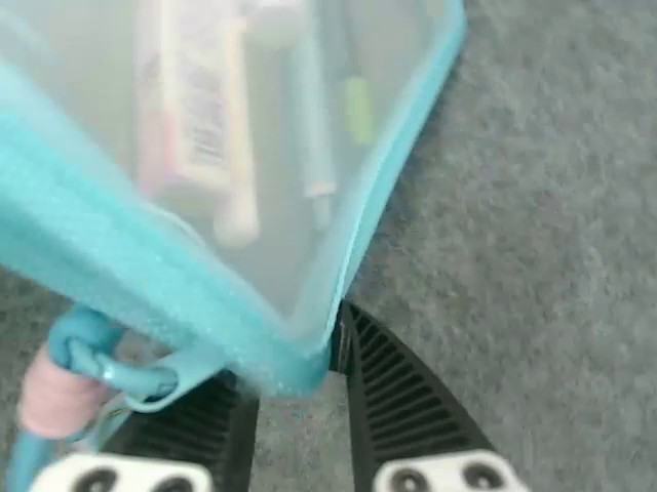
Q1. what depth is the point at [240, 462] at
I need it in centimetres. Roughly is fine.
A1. The camera is 9 centimetres from the point at [240, 462].

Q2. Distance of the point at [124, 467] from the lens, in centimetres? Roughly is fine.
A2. The depth is 7 centimetres.

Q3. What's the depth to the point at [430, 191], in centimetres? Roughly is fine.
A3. Around 22 centimetres.

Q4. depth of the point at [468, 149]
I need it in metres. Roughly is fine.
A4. Roughly 0.24 metres from the viewpoint.

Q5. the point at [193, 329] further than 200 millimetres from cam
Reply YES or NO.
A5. NO.

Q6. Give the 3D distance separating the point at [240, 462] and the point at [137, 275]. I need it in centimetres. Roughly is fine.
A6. About 4 centimetres.

